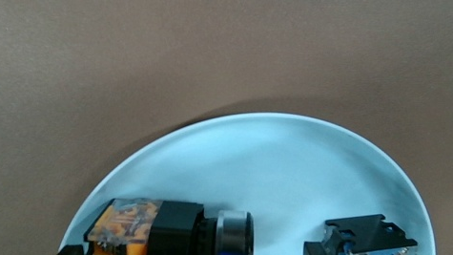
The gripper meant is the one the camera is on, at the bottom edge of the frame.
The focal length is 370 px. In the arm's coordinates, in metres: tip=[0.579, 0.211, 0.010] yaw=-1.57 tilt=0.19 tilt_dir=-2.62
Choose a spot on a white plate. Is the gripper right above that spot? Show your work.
White plate: at (298, 171)
Going straight down, the gripper lands at: (196, 251)
Offset right in the image ≈ 0.050 m
Offset up in the image ≈ 0.028 m
Image right, in the arm's axes = (cos(yaw), sin(yaw)) = (cos(-1.57), sin(-1.57)) = (0.001, -1.000)
Image up, in the arm's axes = (-sin(yaw), cos(yaw)) = (1.000, 0.001)
Move = offset right · image right + offset up · image up = 0.050 · (0.001, -1.000) + 0.028 · (1.000, 0.001) = (0.028, -0.050) m
Target = tip + move = (0.579, 0.211) + (0.028, -0.050) = (0.607, 0.161) m
Length of the move = √(0.028² + (-0.050)²) = 0.057 m
Lined up (within 0.02 m)? 0.057 ≥ 0.02, so no
